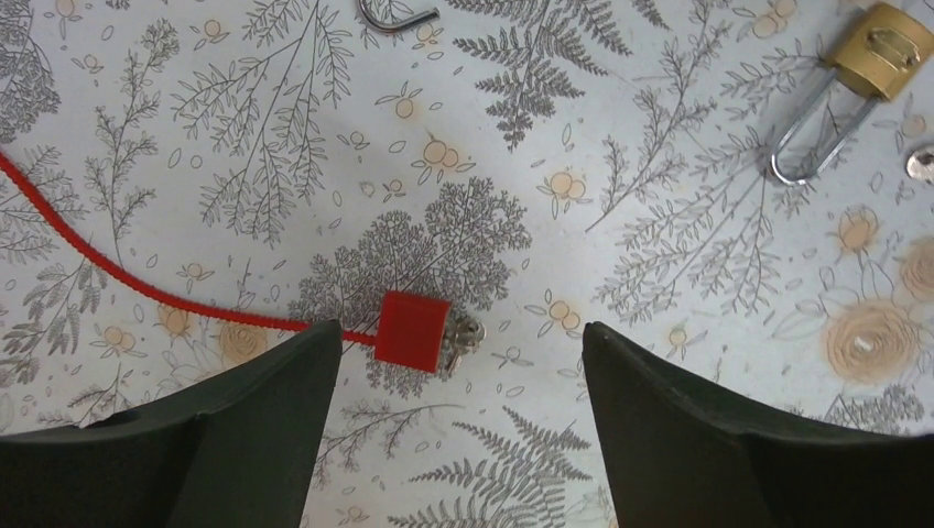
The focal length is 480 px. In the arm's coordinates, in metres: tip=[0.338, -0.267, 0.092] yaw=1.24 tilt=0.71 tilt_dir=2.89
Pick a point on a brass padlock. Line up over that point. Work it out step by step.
Brass padlock: at (880, 55)
Where the gripper would land: (477, 279)
Gap right in the image ≈ 0.161 m
Gap up in the image ≈ 0.095 m
Image right, in the arm's axes = (cos(yaw), sin(yaw)) = (cos(1.24), sin(1.24)) = (0.325, 0.946)
Image up, in the arm's axes = (-sin(yaw), cos(yaw)) = (-0.946, 0.325)
Move = gap right × image right + gap up × image up = 0.161 × (0.325, 0.946) + 0.095 × (-0.946, 0.325) = (-0.038, 0.183) m
Target = tip + move = (0.338, -0.267) + (-0.038, 0.183) = (0.300, -0.084) m
Distance to move = √((-0.038)² + 0.183²) = 0.187 m
Lined up before moving (within 0.02 m)? 0.187 ≥ 0.02, so no
